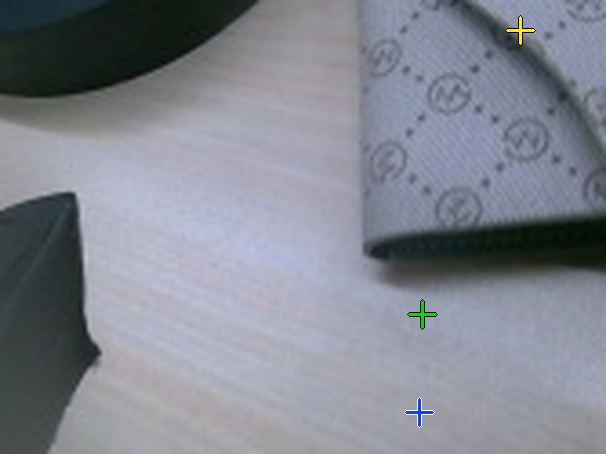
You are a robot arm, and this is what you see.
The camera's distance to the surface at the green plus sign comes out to 16.4 cm.
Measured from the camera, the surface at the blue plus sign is 15.7 cm away.
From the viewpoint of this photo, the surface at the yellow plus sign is 15.0 cm away.
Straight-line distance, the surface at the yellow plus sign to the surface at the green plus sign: 5.9 cm.
